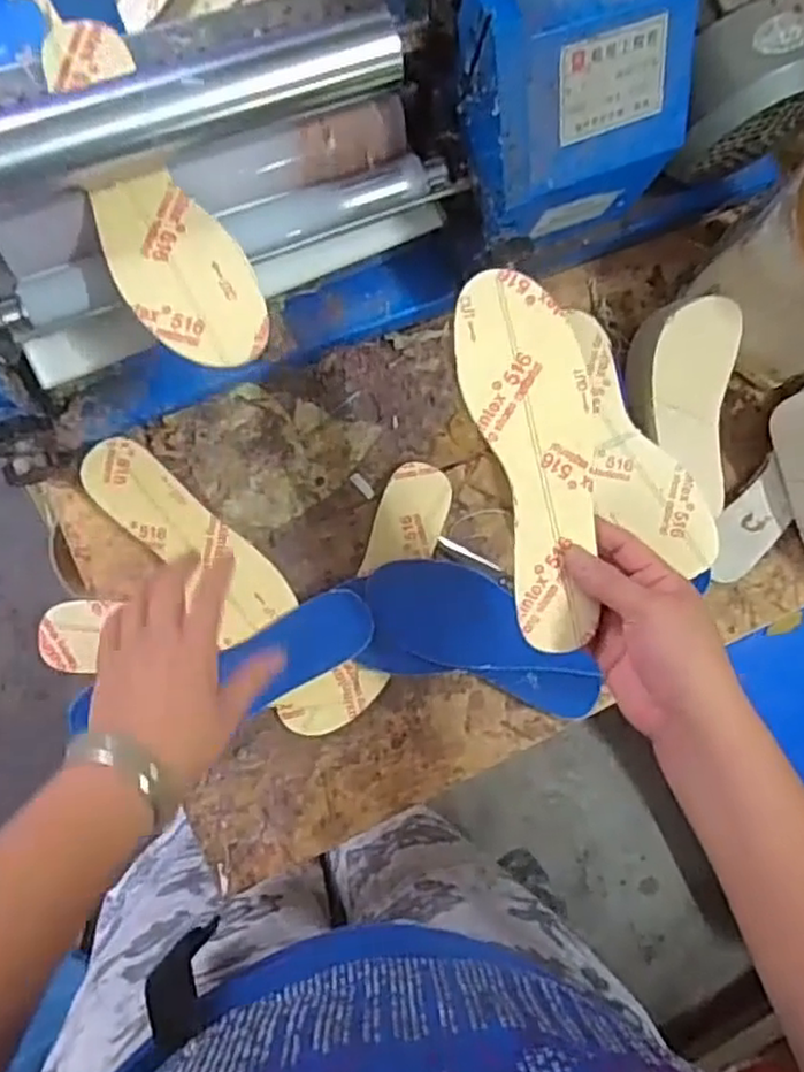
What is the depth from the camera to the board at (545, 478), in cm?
47.8
